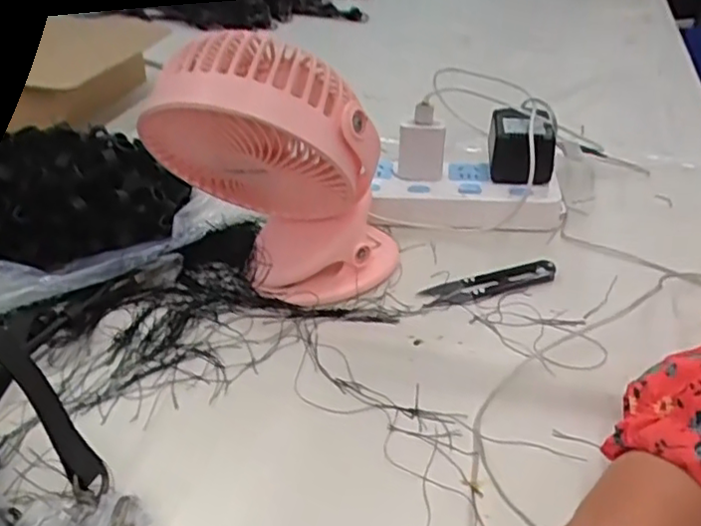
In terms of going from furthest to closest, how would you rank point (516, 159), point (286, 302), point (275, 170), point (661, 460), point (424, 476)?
1. point (516, 159)
2. point (286, 302)
3. point (275, 170)
4. point (424, 476)
5. point (661, 460)

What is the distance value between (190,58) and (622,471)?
30.1cm

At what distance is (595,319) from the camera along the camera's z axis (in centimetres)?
42.5

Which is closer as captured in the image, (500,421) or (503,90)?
(500,421)

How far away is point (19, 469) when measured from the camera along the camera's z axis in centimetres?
36.1

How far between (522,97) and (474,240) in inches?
4.78

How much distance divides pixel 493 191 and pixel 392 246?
0.307 feet

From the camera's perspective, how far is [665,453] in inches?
11.07

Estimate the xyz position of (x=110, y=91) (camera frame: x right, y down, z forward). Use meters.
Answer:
(-0.216, -0.154, 0.586)

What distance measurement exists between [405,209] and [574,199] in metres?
0.15

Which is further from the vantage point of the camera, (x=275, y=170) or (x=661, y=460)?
(x=275, y=170)

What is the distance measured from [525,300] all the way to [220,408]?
217mm

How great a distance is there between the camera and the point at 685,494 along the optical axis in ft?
0.88

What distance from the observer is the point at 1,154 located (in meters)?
0.48

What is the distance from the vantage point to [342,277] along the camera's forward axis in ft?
1.50

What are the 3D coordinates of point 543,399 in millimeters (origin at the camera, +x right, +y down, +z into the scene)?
(113, 80, 383)

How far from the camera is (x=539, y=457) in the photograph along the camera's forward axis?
36.1cm

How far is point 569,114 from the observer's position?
808mm

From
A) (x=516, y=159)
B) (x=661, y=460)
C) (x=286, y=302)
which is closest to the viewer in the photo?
(x=661, y=460)

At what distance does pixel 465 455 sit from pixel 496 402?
3.9 cm

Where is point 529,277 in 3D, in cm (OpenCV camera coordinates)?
(13.0, 1.0, 47.3)

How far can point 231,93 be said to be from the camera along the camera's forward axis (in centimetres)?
34.1

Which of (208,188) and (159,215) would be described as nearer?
(208,188)
